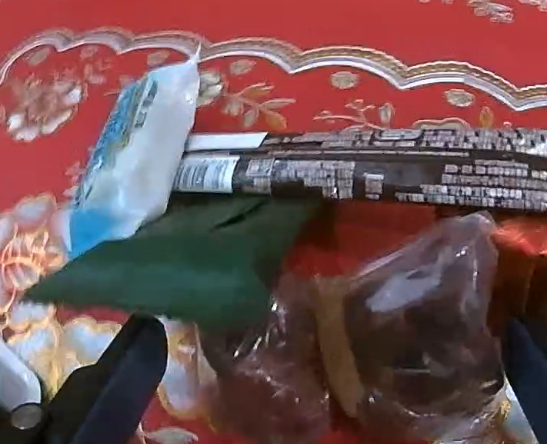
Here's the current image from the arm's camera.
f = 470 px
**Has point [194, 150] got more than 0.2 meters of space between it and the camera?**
No

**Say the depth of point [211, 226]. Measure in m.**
0.126 meters

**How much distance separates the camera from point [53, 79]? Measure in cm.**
24.1 centimeters

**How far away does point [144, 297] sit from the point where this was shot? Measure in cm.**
9.2 centimeters

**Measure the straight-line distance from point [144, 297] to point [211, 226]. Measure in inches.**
1.5 inches

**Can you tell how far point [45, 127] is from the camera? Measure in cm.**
21.7 centimeters

